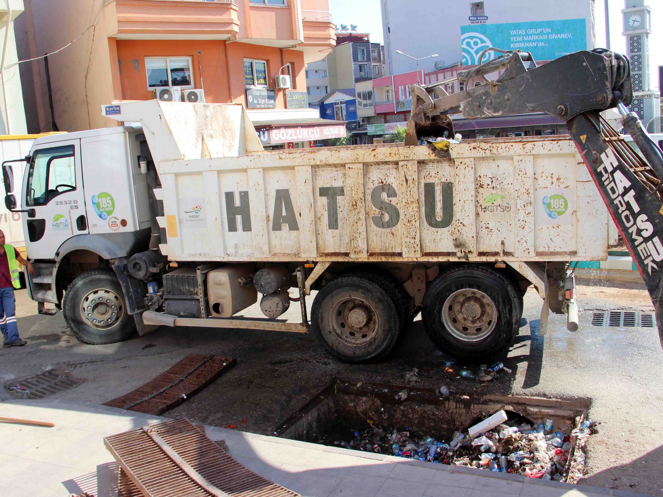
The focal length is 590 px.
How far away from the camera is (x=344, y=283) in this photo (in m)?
6.47

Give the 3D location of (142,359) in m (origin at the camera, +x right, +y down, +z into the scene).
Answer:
(-2.37, 1.39, 7.38)

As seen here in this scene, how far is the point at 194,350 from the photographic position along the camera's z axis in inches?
300

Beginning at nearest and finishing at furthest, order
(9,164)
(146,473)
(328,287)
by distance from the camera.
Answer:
(146,473) → (328,287) → (9,164)

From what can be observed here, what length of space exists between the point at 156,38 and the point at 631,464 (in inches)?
723

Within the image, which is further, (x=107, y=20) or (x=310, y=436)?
(x=107, y=20)

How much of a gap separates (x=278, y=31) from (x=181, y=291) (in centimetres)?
1584

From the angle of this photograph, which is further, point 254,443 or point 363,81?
point 363,81

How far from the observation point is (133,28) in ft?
57.3

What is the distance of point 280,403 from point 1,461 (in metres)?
2.38

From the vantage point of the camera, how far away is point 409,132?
6.24m

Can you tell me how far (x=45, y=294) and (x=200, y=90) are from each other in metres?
11.5

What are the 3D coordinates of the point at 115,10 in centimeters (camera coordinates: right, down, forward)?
(-634, -698, 1726)

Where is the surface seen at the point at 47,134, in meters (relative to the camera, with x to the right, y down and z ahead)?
(-7.23, -2.91, 15.01)

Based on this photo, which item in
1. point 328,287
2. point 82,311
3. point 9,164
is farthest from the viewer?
point 9,164

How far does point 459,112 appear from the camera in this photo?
19.7 ft

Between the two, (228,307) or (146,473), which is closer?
(146,473)

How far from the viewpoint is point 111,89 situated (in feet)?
59.0

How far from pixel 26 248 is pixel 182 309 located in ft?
9.30

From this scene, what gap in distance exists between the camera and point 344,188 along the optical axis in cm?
627

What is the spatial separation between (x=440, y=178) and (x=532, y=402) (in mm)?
2311

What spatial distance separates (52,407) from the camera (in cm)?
567

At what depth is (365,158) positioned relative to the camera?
6.08 metres
